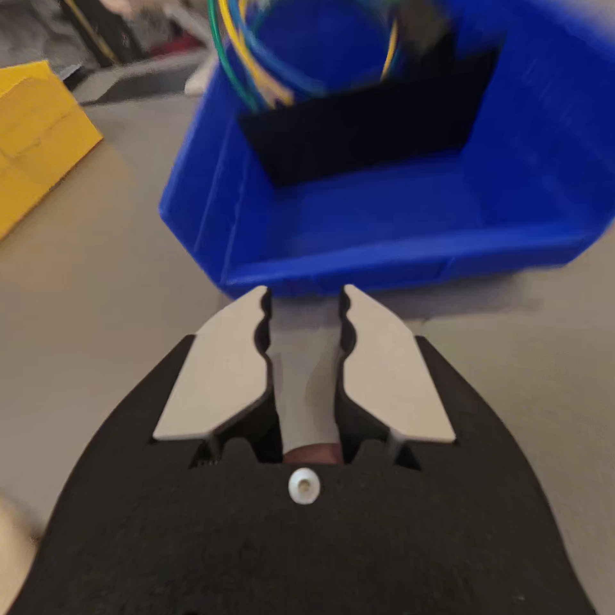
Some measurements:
Input: Please tell me the depth of the table near (116, 266) as seen from the camera. Answer in meters.
Output: About 0.286 m
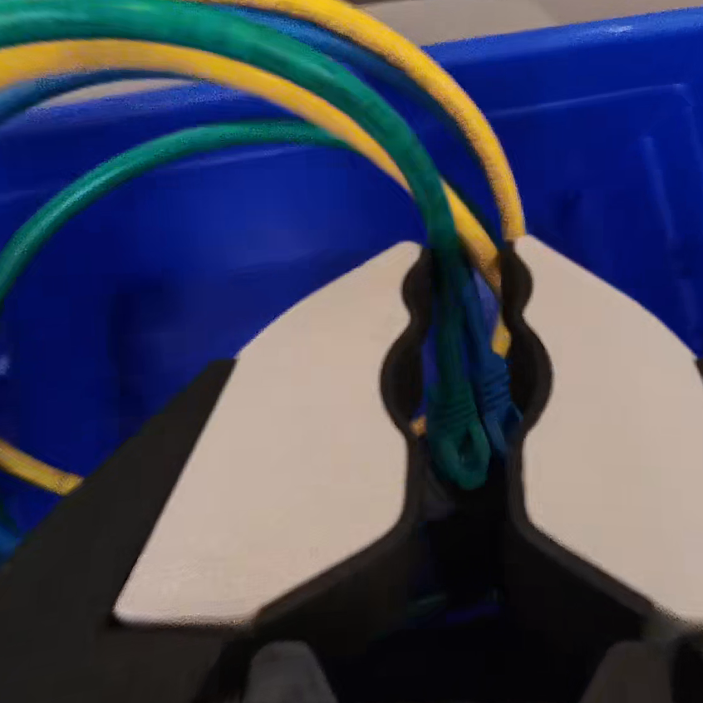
Input: Please tell me the depth of the blue bin near (663, 157) as seen from the camera. Answer in meters.
Output: About 0.176 m
